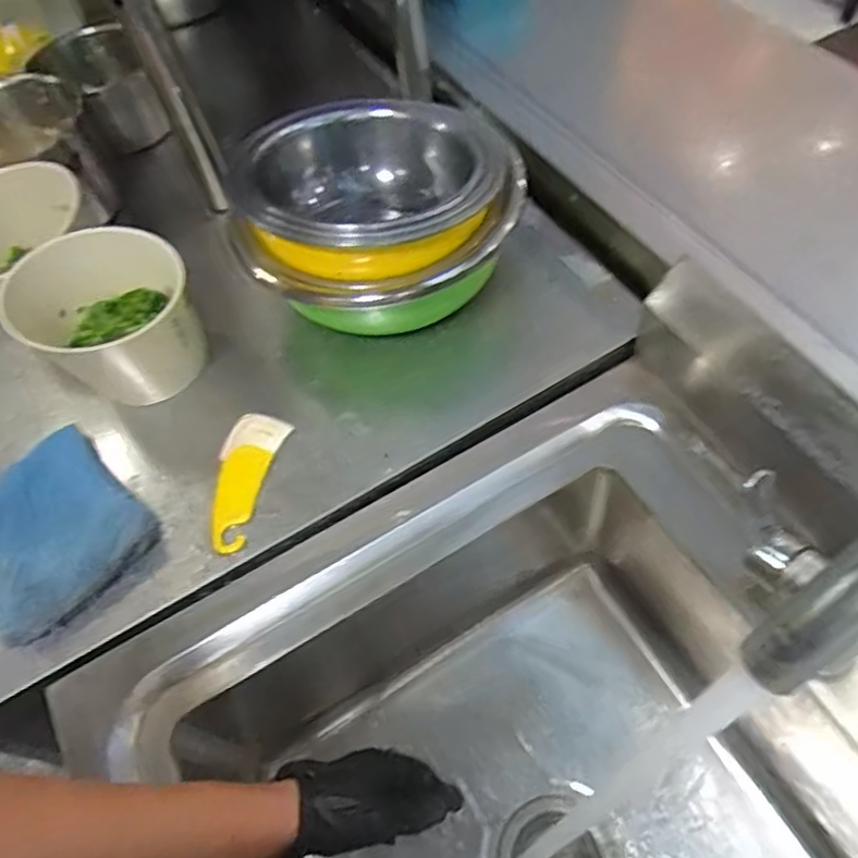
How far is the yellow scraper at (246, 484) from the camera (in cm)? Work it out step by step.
Edges: (271, 415), (214, 551)
Real span ~ 12.5 cm
Span in the image = sqrt((271 - 214)**2 + (551 - 415)**2) = 147 px
Focal length ~ 680 px
Distance from the camera = focal length * real span / span in the image = 680 * 12.5 / 147 = 57.8 cm
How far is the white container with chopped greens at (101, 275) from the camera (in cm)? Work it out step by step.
Edges: (0, 315), (198, 315)
Real span ~ 18.1 cm
Span in the image = 198 - 0 = 198 px
Distance from the camera = focal length * real span / span in the image = 680 * 18.1 / 198 = 62.2 cm
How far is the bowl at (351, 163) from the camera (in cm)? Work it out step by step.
Edges: (228, 172), (506, 172)
Real span ~ 25.4 cm
Span in the image = 506 - 228 = 278 px
Distance from the camera = focal length * real span / span in the image = 680 * 25.4 / 278 = 62.1 cm
